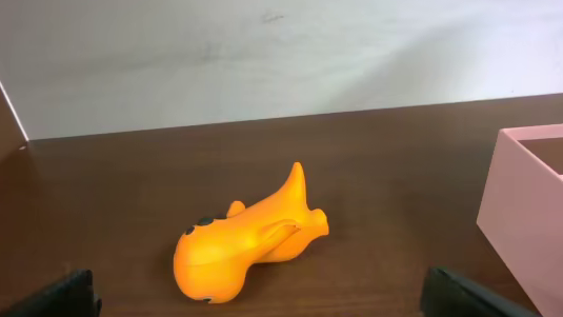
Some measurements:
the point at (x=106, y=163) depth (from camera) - 53.3 centimeters
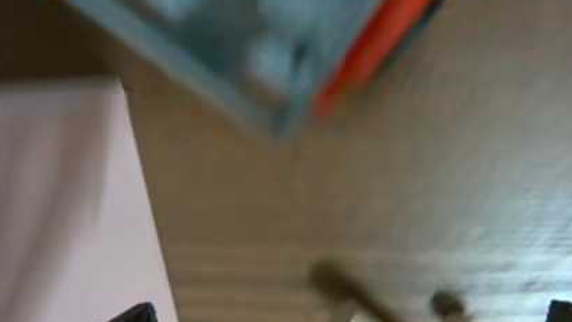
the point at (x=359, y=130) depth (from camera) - 14.4 centimeters
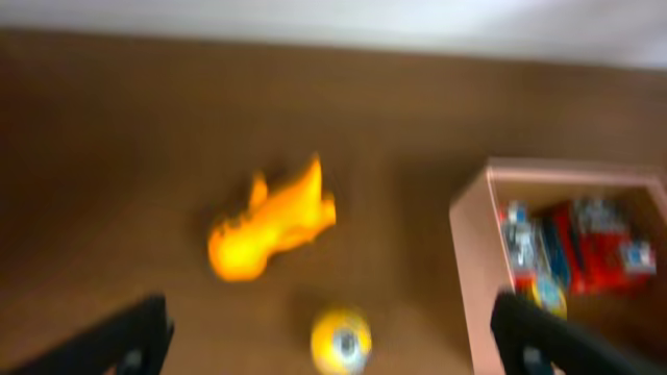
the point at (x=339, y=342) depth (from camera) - 30.0 centimeters
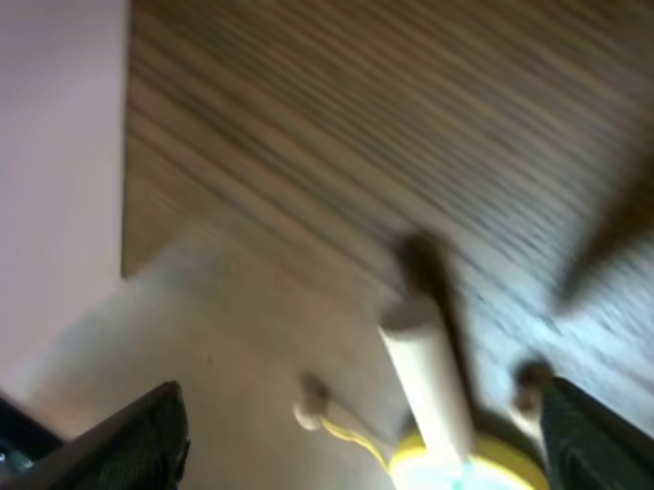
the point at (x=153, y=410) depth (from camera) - 8.3 centimeters
